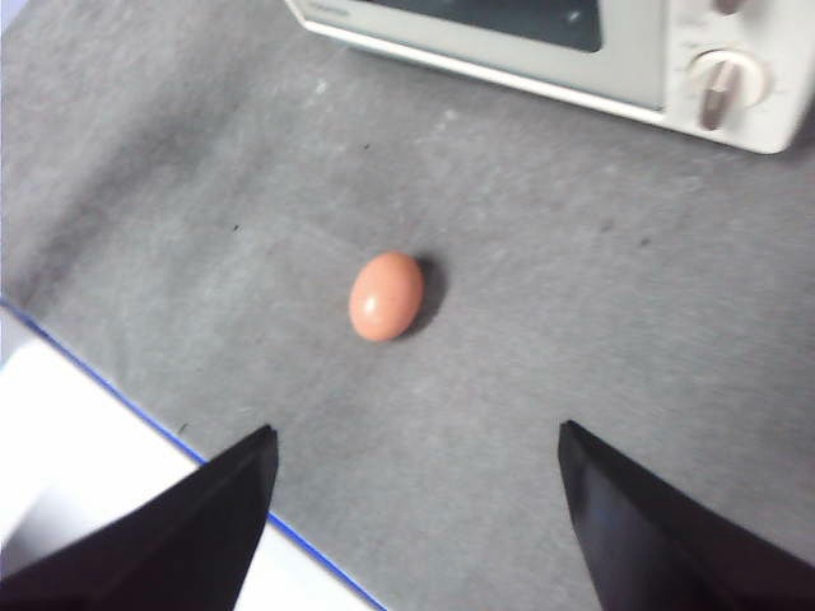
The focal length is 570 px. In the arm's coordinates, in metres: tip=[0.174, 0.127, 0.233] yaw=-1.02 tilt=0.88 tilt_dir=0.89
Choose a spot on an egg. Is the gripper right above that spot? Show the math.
Egg: at (389, 287)
Spot straight below the gripper: (565, 523)
Gap right in the image ~ -0.084 m
Gap up in the image ~ 0.131 m
Image right, in the arm's axes = (cos(yaw), sin(yaw)) = (cos(-1.02), sin(-1.02)) = (0.523, -0.852)
Image up, in the arm's axes = (-sin(yaw), cos(yaw)) = (0.852, 0.523)
Move = gap right * image right + gap up * image up = -0.084 * (0.523, -0.852) + 0.131 * (0.852, 0.523) = (0.068, 0.140) m
Target = tip + move = (0.174, 0.127) + (0.068, 0.140) = (0.242, 0.267) m
Length of the move = sqrt(0.068**2 + 0.140**2) = 0.156 m
Lined up (within 0.02 m)? 0.156 >= 0.02, so no
